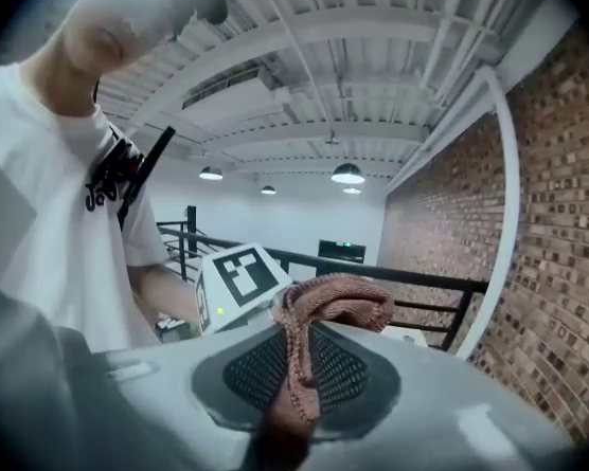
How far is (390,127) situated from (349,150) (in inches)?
60.89

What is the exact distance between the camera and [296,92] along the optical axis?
1431mm

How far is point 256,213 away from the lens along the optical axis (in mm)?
6911

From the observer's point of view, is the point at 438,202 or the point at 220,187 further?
the point at 220,187

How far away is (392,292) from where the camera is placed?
3.079 m

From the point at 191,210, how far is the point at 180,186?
1.275 metres

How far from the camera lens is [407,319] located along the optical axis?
199.2cm

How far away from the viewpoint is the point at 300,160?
451.6cm

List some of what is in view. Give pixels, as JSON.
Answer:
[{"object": "white beamed ceiling", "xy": [278, 84]}]

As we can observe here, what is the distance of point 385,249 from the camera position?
4553mm

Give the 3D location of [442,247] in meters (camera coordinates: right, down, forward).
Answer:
(1.708, 0.127, 1.439)

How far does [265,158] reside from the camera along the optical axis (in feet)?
15.462

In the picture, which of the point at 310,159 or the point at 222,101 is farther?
the point at 310,159

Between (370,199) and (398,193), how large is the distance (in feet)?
5.540

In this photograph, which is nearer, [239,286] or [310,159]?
[239,286]

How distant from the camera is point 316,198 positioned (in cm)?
600.7

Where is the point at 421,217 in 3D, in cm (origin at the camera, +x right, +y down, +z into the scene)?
(204.3, -30.3, 216.5)

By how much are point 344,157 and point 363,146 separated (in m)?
0.870
